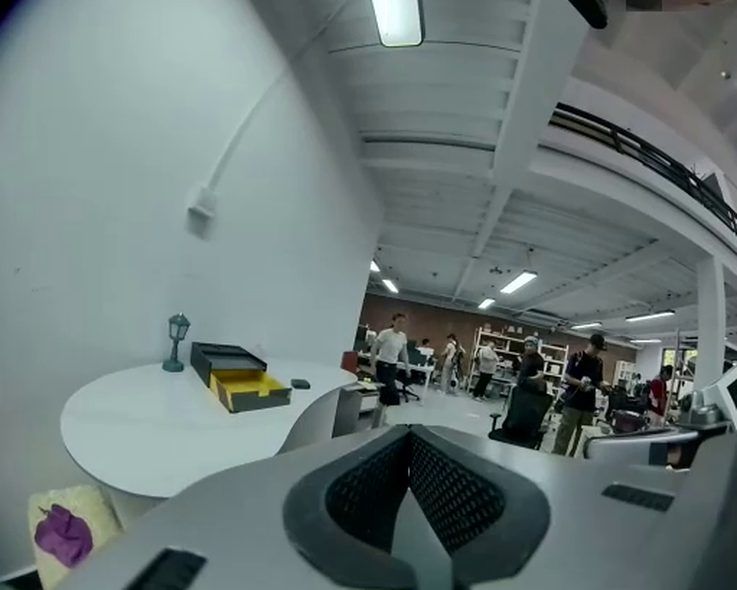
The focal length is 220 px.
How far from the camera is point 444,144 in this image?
158.2 cm

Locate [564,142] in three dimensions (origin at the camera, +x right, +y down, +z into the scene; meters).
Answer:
(1.381, -1.213, 1.061)

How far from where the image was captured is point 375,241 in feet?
8.77

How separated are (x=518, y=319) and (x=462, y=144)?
4502 millimetres

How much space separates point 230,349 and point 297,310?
0.66 m

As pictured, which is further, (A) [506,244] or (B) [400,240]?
(B) [400,240]

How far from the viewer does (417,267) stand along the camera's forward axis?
4590 mm

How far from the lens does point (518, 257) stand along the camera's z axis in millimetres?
3010

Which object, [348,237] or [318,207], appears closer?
[318,207]

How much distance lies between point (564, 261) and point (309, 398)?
385.8 cm

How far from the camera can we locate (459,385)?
4.68 m

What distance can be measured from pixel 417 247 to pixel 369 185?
189.6 centimetres

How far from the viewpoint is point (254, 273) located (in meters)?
1.05

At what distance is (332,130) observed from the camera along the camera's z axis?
1353 millimetres

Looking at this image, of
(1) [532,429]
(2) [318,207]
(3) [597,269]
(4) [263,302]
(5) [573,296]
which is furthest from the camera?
(5) [573,296]

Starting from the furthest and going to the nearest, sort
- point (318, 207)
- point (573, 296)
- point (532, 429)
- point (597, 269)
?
point (573, 296), point (597, 269), point (532, 429), point (318, 207)

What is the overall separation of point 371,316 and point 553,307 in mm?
4615

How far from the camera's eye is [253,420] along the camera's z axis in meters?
0.47

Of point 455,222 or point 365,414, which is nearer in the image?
point 365,414

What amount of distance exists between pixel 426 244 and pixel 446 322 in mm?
2169

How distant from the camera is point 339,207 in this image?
1.71 metres

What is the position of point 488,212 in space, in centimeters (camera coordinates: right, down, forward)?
(127.8, -94.1, 210.6)

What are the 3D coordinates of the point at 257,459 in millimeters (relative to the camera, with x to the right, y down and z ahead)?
(-220, 296, 324)
